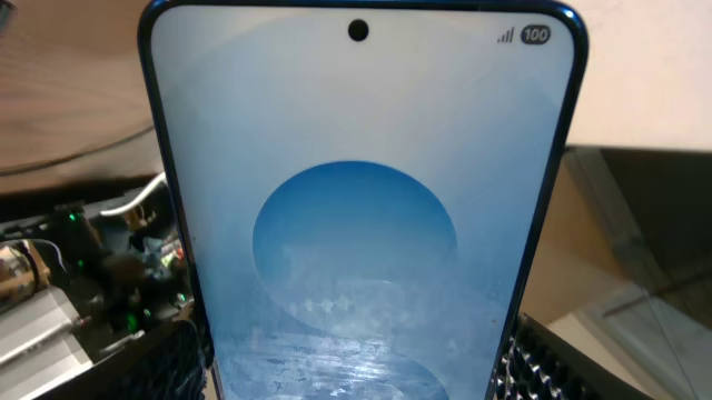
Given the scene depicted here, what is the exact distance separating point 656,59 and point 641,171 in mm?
381

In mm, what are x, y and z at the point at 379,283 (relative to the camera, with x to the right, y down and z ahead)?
(5, 19, 85)

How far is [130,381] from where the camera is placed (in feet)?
0.222

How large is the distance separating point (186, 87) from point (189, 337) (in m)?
0.059

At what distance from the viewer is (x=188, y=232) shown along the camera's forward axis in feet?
0.264

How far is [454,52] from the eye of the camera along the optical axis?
6.2cm

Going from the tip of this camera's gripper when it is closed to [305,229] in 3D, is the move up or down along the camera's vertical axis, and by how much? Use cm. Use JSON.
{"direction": "up", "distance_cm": 2.7}

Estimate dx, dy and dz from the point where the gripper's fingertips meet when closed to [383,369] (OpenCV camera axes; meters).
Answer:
(0.007, 0.011, 0.001)

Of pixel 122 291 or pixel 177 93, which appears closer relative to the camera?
pixel 177 93

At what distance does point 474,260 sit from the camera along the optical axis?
81 millimetres

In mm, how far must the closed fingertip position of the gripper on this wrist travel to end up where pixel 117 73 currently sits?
306

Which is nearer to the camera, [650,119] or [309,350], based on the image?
[309,350]

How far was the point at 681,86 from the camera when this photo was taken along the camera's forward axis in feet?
1.421

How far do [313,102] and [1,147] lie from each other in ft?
1.243

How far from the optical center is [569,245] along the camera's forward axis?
892 mm

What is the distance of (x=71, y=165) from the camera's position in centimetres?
40.4

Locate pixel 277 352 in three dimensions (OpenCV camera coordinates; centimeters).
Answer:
(-2.1, 4.0, 9.5)

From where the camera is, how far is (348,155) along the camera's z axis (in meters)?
0.071

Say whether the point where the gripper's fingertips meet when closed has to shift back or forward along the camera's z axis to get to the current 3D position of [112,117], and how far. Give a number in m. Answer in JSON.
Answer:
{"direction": "forward", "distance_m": 0.260}

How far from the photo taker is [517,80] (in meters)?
0.064

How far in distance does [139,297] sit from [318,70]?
0.490 m

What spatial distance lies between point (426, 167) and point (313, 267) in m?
0.034

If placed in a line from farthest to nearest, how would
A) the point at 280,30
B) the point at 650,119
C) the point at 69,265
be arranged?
1. the point at 650,119
2. the point at 69,265
3. the point at 280,30

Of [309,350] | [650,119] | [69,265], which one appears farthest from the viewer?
[650,119]

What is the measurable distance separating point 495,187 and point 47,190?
533 millimetres

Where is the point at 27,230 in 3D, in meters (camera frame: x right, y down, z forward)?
(-0.385, 0.035, 0.415)

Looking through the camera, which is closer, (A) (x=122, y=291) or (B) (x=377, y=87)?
(B) (x=377, y=87)
